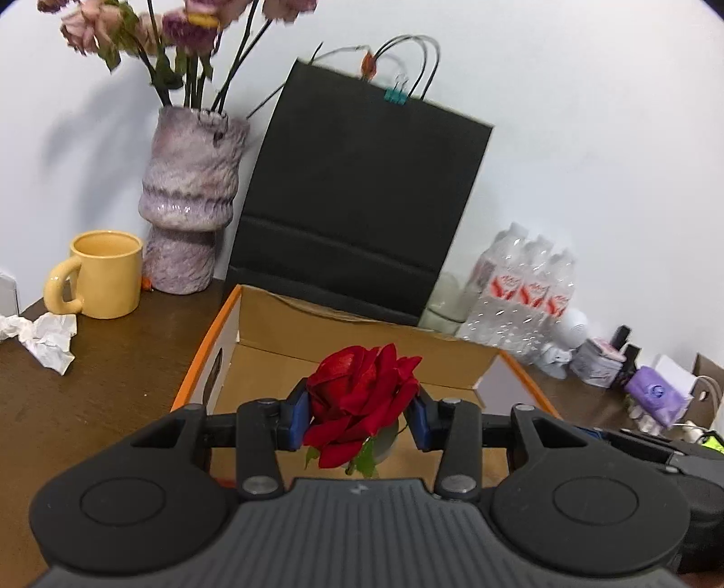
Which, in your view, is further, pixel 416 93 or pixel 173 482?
pixel 416 93

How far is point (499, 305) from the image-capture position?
0.520m

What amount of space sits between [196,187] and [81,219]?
0.331 metres

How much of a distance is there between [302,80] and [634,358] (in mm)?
822

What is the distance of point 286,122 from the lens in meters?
0.340

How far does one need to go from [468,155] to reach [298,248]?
233mm

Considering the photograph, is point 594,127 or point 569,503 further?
point 594,127

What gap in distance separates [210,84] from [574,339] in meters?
0.759

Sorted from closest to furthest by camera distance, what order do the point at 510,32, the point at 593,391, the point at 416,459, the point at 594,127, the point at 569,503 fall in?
1. the point at 569,503
2. the point at 416,459
3. the point at 510,32
4. the point at 594,127
5. the point at 593,391

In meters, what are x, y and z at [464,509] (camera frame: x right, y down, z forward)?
(0.019, 0.037, 0.051)

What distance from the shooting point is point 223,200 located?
386 millimetres

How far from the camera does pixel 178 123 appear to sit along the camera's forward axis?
1.000 ft

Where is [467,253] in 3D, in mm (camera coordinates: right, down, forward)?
(178, -82, 539)

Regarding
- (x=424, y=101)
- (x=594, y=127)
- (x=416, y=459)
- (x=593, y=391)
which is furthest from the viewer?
(x=593, y=391)

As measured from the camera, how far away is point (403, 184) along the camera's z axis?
37.6 centimetres

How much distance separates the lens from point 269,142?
345 millimetres

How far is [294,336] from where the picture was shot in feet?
1.201

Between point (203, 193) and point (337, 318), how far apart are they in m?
0.216

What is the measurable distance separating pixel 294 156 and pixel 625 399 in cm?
80.9

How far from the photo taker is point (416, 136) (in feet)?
1.174

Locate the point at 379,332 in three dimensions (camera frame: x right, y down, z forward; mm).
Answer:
(22, 32, 374)

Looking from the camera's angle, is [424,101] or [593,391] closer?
[424,101]

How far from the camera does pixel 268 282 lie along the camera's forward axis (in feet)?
1.336
